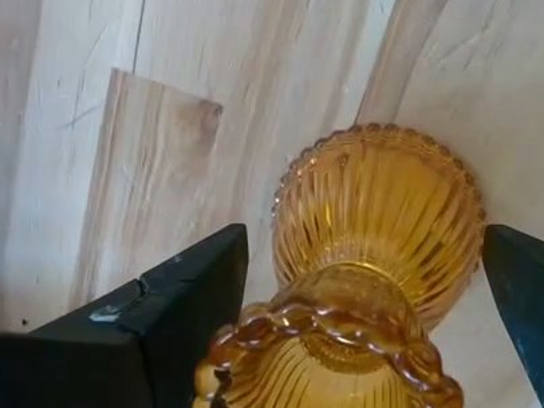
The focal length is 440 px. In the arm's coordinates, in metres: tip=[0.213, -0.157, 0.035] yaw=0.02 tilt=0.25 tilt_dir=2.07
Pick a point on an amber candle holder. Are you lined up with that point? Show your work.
Amber candle holder: at (327, 349)
Where the gripper would land: (366, 251)
Error right in the picture ≈ -0.006 m
Error up in the picture ≈ -0.010 m
Picture right, in the arm's axes = (cos(yaw), sin(yaw)) = (cos(0.02), sin(0.02)) = (1.000, 0.020)
Picture up, in the arm's axes = (-sin(yaw), cos(yaw)) = (-0.020, 1.000)
Move = error right · picture right + error up · picture up = -0.006 · (1.000, 0.020) + (-0.010) · (-0.020, 1.000) = (-0.006, -0.010) m
New position = tip + move = (0.213, -0.157) + (-0.006, -0.010) = (0.207, -0.167) m
Length of the move = √((-0.006)² + (-0.010)²) = 0.012 m
Lined up (within 0.02 m)? 0.012 < 0.02, so yes
